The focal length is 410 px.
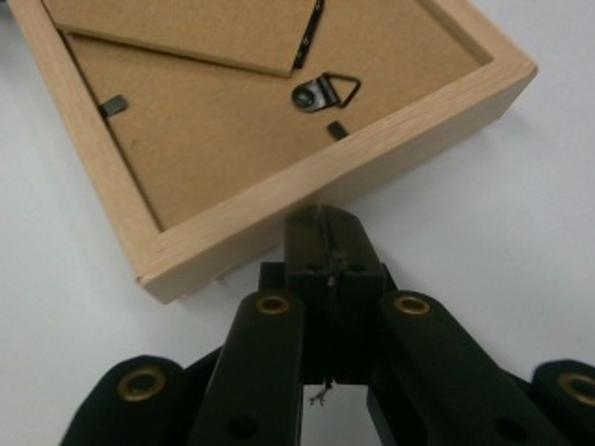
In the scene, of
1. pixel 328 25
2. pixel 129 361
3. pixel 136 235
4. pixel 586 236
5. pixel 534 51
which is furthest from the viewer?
pixel 534 51

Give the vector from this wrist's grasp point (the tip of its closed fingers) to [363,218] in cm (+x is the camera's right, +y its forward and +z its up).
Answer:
(1.7, 1.5, 0.8)

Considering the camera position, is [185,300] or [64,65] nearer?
[64,65]

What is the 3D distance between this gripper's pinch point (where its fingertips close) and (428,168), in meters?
0.052

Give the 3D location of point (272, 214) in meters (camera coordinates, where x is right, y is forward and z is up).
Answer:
(-0.005, 0.081, 0.002)

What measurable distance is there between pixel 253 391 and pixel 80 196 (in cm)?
10.3

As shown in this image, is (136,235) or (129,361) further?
(136,235)

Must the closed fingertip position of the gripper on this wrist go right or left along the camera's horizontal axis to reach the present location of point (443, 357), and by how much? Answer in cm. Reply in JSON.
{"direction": "right", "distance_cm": 1.7}

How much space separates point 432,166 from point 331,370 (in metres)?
0.086

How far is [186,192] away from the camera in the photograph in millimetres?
85

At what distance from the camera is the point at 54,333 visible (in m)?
0.110

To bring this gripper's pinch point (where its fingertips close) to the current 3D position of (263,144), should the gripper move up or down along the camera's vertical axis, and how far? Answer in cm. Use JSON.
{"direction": "up", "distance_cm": 2.4}

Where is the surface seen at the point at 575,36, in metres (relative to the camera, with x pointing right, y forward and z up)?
(0.108, 0.162, 0.073)

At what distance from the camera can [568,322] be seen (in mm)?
119

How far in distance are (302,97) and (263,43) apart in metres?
0.018

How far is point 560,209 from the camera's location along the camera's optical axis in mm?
133

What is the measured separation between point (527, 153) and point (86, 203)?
147 mm

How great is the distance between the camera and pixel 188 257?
0.081m

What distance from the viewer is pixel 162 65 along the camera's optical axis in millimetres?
100

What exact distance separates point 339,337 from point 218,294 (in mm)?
53

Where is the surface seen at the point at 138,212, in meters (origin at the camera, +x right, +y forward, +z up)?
(-0.032, 0.080, 0.002)

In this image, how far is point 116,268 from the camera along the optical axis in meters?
0.118

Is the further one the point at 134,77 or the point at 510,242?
the point at 510,242

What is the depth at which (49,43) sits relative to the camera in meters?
0.103

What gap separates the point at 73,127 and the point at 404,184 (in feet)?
0.316

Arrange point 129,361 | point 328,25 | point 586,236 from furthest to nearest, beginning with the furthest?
point 586,236 > point 328,25 > point 129,361

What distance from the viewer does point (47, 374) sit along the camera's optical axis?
0.348ft
